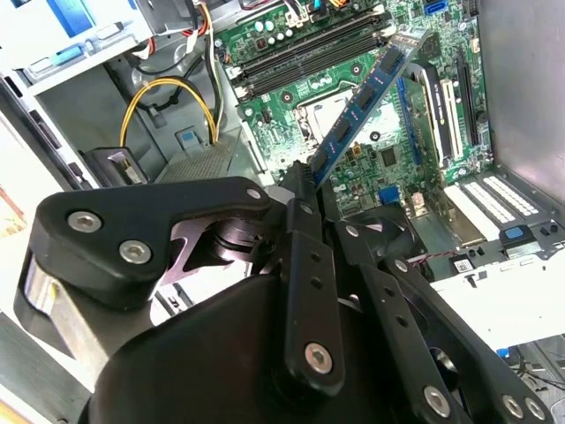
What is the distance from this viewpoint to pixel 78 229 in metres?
0.073

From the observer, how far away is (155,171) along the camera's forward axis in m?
0.372

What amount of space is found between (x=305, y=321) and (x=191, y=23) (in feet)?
0.879

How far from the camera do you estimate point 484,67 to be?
348 mm

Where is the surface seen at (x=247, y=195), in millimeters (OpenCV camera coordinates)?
(-11, -4, 114)

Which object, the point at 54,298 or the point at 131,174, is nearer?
the point at 54,298

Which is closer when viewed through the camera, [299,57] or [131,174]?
[131,174]

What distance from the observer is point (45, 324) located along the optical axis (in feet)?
0.269

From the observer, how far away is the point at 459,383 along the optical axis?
0.091 meters

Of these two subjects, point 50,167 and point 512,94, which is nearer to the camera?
point 50,167

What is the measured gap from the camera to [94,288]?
2.79 inches

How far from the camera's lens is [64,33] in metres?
0.195

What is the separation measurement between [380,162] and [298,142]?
96 mm

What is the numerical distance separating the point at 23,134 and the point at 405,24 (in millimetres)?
329

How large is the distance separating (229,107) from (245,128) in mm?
28

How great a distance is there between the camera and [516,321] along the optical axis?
0.546 meters

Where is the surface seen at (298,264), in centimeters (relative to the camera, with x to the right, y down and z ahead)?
(0.4, 1.4, 9.0)
